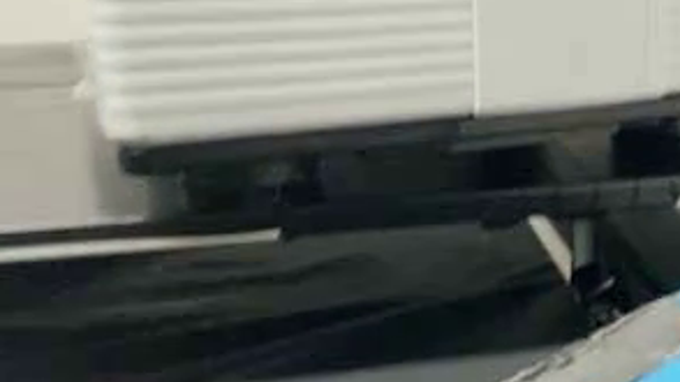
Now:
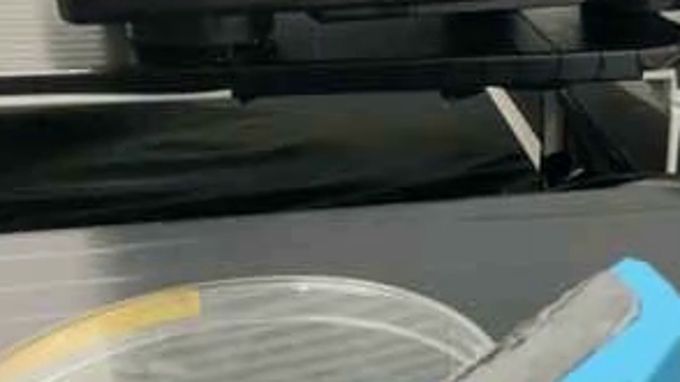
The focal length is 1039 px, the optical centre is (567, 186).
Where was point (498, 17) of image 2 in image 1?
[534, 148]
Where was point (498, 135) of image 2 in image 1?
[527, 245]
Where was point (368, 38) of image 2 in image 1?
[409, 173]
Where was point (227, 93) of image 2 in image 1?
[274, 233]
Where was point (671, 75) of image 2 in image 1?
out of view
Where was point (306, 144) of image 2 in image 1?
[338, 260]
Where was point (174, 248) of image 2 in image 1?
out of view
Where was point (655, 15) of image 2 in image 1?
out of view
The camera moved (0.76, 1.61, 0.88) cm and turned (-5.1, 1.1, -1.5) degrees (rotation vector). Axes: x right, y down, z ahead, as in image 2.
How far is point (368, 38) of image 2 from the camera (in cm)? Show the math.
Match in image 1: (409, 173)
Lens distortion: small
Without the rotation = (409, 173) rotated by (5.1, -1.1, 1.5) degrees = (389, 76)
Disparity in y = 76 − 38 = 38 px
Pixels from centre = 76 − 186 = -110 px
Depth = (focal length × move down − pixels from centre × move ahead) / disparity = (1039 × 1.61 − (-110) × 0.88) / 38 = (1672.79 − (-96.8)) / 38 = 1769.59 / 38 = 46.6 cm
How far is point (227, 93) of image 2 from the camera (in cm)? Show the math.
Match in image 1: (274, 233)
Lens distortion: small
Without the rotation = (274, 233) rotated by (5.1, -1.1, 1.5) degrees = (252, 132)
Disparity in y = 132 − 93 = 39 px
Pixels from centre = 132 − 186 = -54 px
Depth = (focal length × move down − pixels from centre × move ahead) / disparity = (1039 × 1.61 − (-54) × 0.88) / 39 = (1672.79 − (-47.52)) / 39 = 1720.31 / 39 = 44.1 cm
